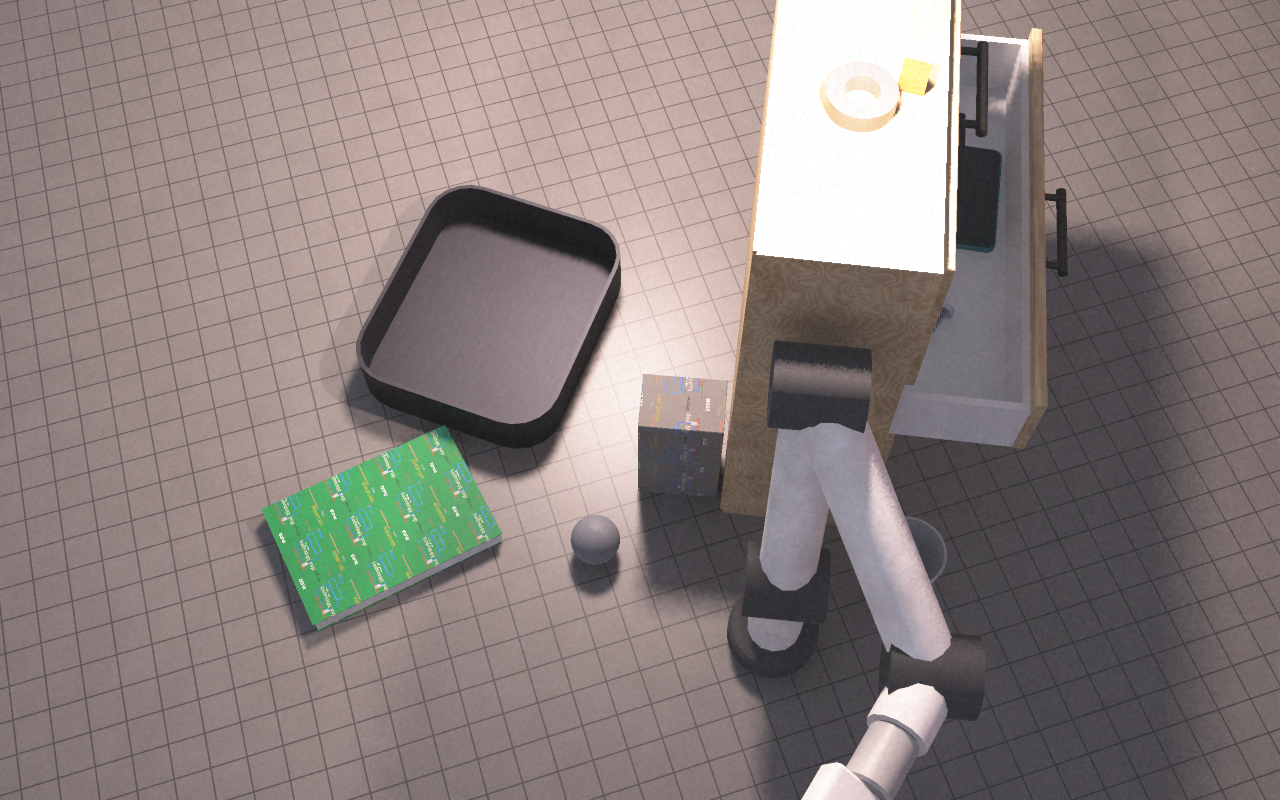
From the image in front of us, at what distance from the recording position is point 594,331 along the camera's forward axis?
68.14 inches

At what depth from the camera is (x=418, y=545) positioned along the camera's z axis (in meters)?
1.612

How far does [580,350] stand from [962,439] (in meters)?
0.481

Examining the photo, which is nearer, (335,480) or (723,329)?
(335,480)

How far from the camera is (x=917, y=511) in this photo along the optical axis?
1.658m

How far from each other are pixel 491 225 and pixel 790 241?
29.23 inches

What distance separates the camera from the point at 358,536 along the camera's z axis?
1.617 m

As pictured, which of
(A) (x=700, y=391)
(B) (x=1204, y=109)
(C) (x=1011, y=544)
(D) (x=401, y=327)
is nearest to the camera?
(A) (x=700, y=391)

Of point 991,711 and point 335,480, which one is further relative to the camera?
point 335,480

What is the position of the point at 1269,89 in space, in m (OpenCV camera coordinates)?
(0.878, -0.433, 1.958)

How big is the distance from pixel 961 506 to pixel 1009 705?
9.47 inches

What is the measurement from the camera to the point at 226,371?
1746mm

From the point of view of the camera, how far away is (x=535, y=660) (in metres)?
1.573

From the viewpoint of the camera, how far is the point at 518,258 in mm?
1822

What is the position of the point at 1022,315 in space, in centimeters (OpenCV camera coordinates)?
(39.1, -8.6, 143.3)

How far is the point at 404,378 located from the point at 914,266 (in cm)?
77.4

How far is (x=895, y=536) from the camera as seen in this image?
1.233 m
